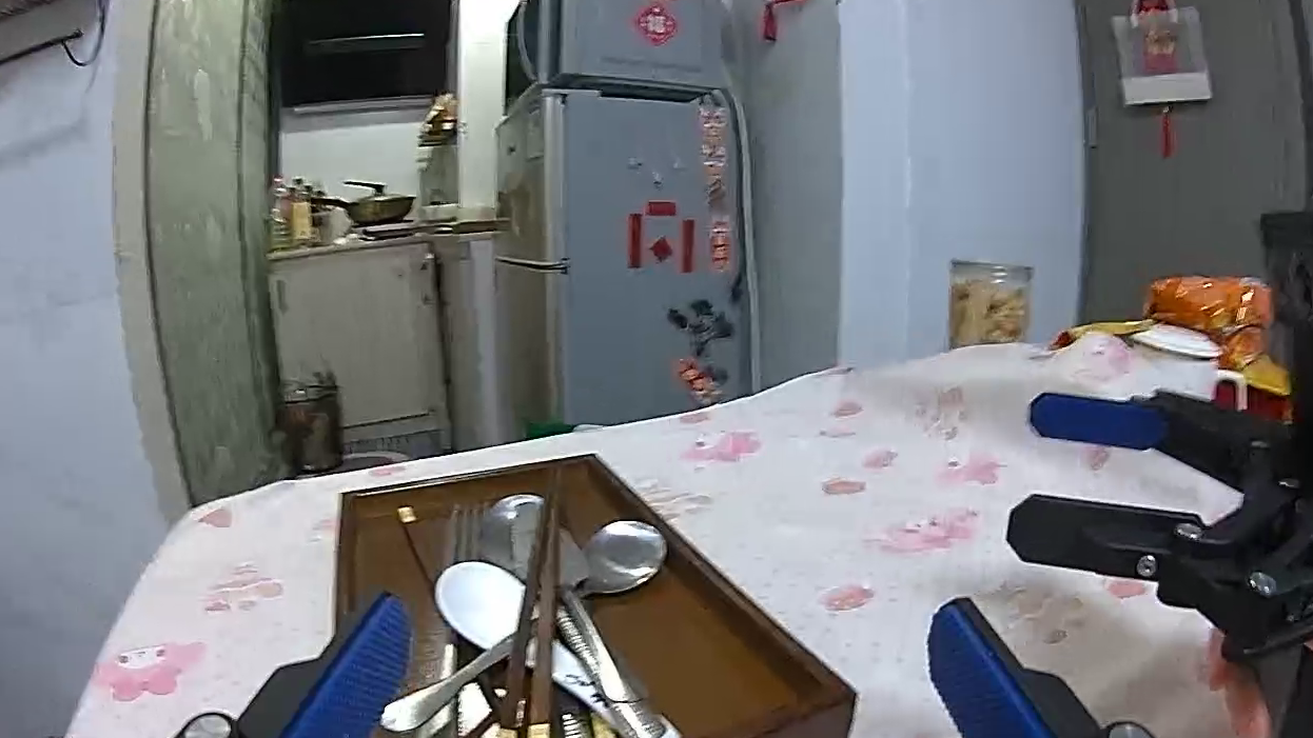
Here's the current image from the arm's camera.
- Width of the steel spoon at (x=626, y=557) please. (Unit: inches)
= 1.6
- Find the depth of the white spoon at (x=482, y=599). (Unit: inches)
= 10.6
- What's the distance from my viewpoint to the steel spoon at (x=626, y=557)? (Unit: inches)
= 12.5
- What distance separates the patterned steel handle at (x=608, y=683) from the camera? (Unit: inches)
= 8.9
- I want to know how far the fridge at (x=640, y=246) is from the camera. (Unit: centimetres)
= 113.8
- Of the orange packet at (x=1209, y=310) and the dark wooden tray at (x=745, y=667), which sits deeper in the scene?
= orange packet
